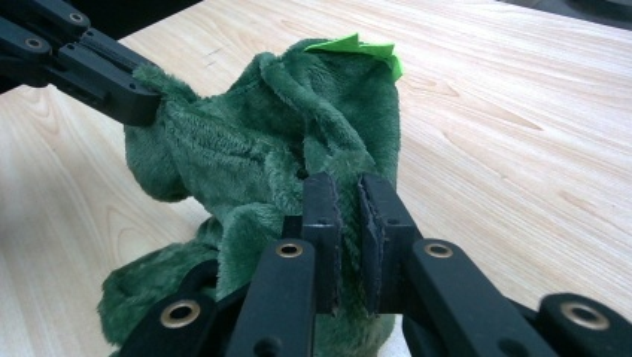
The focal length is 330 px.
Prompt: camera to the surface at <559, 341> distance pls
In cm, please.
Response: Approx. 5.2 cm.

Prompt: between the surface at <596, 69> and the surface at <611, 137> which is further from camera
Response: The surface at <596, 69>.

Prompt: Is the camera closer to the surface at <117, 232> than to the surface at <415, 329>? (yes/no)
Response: No.

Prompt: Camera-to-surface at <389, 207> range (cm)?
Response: Approx. 8.2 cm.

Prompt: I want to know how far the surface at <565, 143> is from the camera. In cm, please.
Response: Approx. 24.4 cm.

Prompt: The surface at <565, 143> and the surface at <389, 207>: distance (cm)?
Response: Approx. 23.8 cm.

